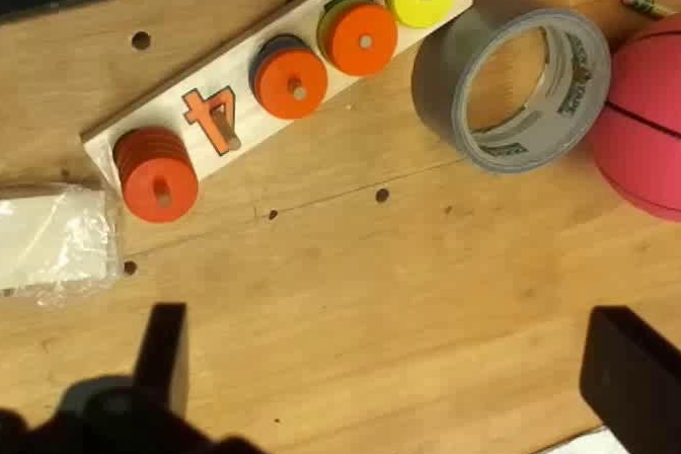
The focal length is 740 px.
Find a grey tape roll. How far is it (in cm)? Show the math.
Pixel: (531, 139)
Endpoints: (446, 26), (586, 132)
Span in pixels = √((586 - 446)² + (132 - 26)²) = 176 px
True span ≈ 9.9 cm
Depth = focal length · true span / span in pixels = 740 · 9.9 / 176 = 41.6 cm
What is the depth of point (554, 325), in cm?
54.7
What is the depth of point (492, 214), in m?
0.484
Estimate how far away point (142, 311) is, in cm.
45.2
